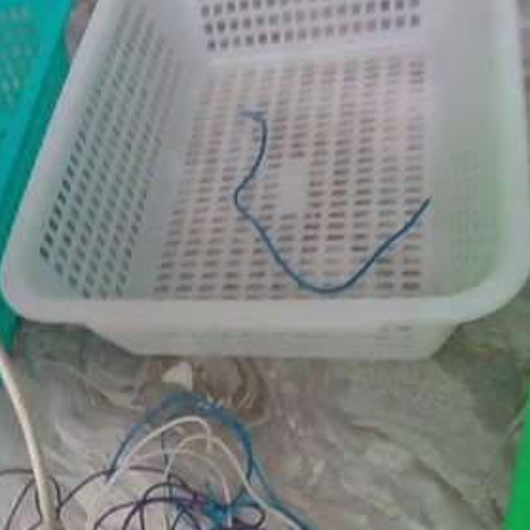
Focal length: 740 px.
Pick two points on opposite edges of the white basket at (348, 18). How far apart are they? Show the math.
Actual size ≈ 26.2 cm
Opposite edges: (54, 119), (523, 119)
Apparent size = 523 - 54 = 469 px
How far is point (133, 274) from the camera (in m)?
0.496
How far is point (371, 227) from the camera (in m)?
0.470
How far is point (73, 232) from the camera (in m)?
0.448
